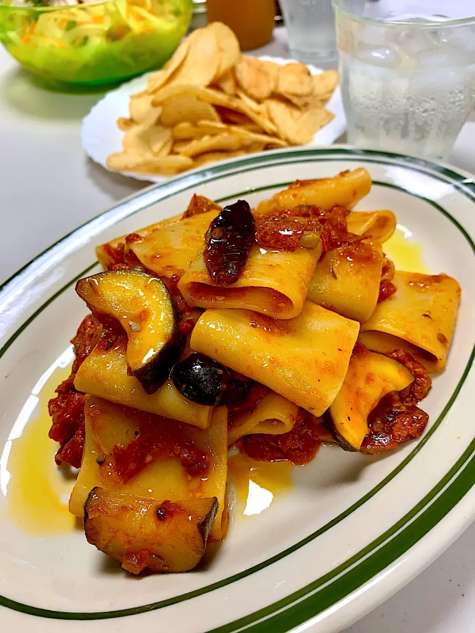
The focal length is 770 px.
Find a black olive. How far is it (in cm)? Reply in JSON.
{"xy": [201, 379], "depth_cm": 28.7}
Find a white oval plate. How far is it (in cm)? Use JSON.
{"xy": [117, 108], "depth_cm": 55.3}
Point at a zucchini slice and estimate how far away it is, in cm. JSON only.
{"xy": [149, 530], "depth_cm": 27.0}
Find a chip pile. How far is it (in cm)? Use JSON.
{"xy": [219, 108], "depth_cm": 50.5}
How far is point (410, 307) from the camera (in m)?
0.336
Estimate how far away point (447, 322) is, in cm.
32.5
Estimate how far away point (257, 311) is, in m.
0.305
